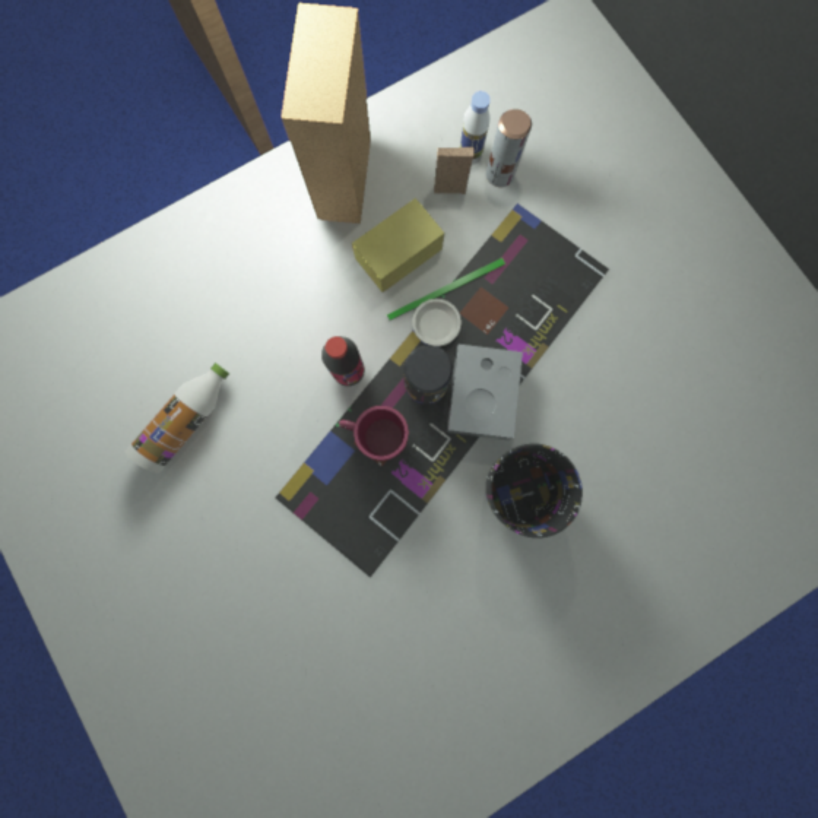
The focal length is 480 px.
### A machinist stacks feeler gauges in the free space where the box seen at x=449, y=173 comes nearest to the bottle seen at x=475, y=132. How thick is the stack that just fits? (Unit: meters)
0.044

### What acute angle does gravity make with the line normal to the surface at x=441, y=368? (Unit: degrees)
1

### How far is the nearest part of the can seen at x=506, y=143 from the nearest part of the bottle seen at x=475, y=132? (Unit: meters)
0.020

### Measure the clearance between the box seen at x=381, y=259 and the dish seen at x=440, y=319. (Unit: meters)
0.063

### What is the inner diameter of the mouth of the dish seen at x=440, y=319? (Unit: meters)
0.074

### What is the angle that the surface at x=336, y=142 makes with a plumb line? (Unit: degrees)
0

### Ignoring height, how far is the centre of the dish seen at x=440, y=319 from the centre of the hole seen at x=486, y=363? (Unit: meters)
0.114

